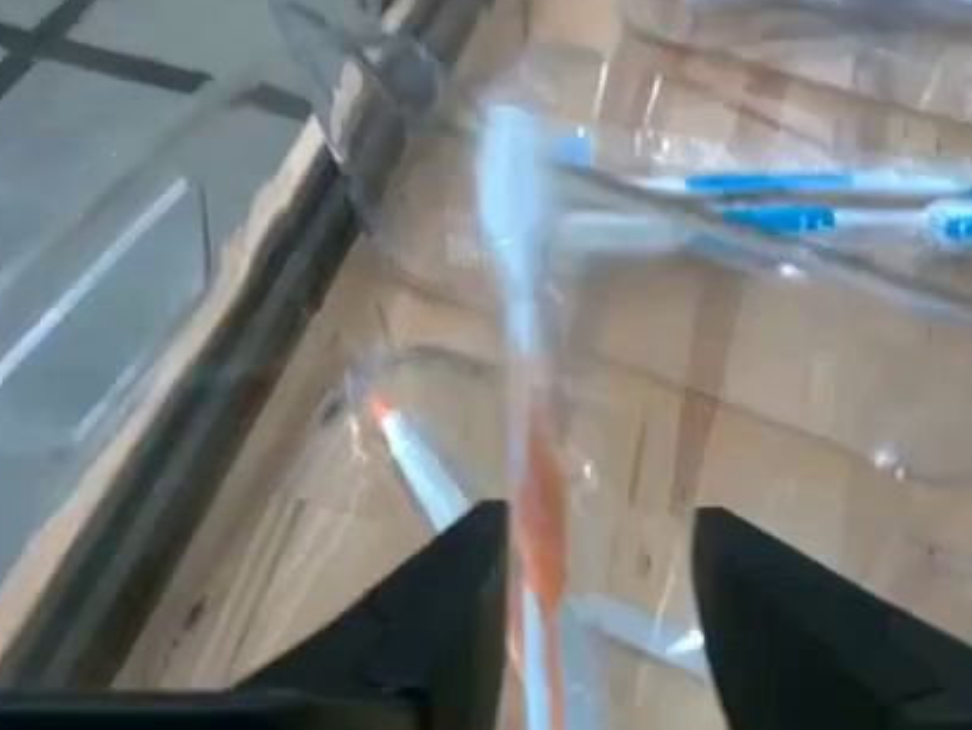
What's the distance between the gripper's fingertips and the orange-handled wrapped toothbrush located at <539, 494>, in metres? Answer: 0.124
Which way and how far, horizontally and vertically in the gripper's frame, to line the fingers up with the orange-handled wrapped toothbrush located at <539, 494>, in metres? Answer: left by 0.010 / down by 0.046
